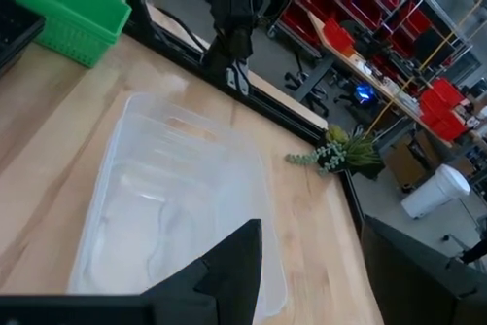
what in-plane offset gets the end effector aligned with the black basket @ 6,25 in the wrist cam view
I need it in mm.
About 315 mm left and 90 mm up.
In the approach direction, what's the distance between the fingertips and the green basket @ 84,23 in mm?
About 331 mm, forward only.
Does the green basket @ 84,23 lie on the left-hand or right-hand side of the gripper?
Should be left.
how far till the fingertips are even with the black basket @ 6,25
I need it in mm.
287 mm or so.
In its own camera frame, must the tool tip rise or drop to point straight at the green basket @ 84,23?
In the picture, up.
